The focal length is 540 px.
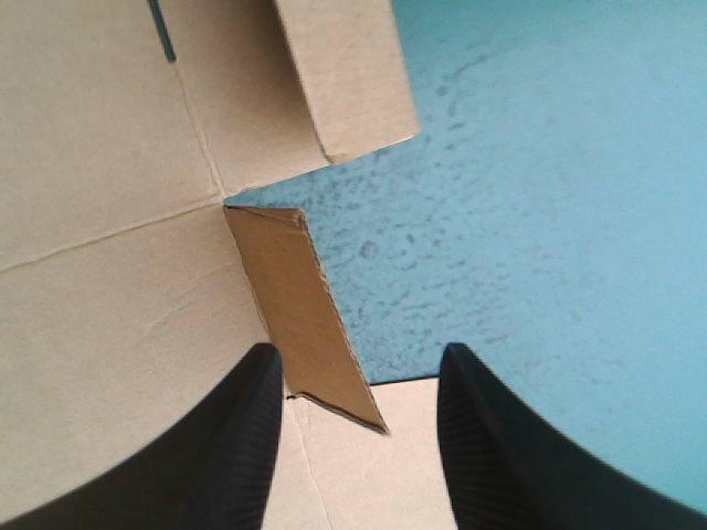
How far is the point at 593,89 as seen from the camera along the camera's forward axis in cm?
31.7

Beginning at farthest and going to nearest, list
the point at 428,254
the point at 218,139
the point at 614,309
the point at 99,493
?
the point at 614,309
the point at 428,254
the point at 218,139
the point at 99,493

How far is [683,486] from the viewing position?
14.93 inches

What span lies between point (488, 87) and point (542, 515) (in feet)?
0.85

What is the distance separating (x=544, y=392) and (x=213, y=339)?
19.8cm

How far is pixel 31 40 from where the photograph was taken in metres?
0.22

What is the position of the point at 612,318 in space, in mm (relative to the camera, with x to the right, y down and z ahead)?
(162, 49, 342)

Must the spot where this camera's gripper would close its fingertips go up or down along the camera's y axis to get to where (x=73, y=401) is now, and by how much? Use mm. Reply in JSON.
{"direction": "down", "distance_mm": 37}

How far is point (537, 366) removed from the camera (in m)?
0.32

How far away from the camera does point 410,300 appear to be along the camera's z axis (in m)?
0.29

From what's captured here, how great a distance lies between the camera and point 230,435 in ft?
0.27

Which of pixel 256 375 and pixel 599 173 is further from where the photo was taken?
pixel 599 173

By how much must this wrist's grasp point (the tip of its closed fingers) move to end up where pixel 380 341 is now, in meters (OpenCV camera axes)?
(0.013, 0.021, 0.162)

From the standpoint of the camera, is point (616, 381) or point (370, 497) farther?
point (616, 381)

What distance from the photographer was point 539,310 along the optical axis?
32.0cm

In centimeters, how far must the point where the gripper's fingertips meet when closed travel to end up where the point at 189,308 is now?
14.7

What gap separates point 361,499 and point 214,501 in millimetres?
247

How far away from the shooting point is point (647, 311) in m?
0.35

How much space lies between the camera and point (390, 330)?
28.6cm

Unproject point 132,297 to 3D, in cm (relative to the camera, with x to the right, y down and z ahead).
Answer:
(-9.6, 2.5, 24.0)

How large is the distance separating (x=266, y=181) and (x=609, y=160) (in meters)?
0.21

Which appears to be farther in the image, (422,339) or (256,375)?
(422,339)

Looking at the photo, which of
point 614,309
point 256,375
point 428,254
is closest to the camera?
point 256,375

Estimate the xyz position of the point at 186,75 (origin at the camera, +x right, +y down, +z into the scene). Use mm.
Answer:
(-72, -71, 238)

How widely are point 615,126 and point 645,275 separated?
9.7cm

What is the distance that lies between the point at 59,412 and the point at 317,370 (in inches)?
4.40

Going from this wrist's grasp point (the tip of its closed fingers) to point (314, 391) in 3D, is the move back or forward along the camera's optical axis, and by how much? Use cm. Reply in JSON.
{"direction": "forward", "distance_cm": 12.2}
